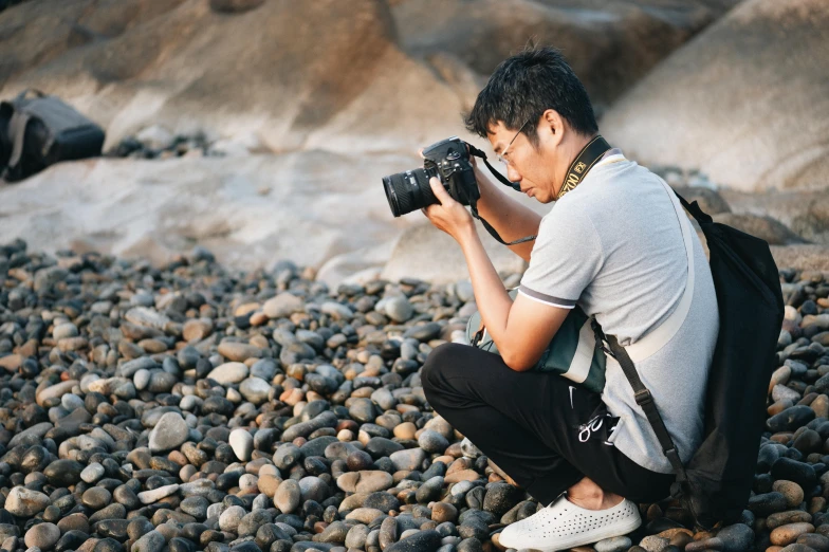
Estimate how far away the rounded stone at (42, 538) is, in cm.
251.2
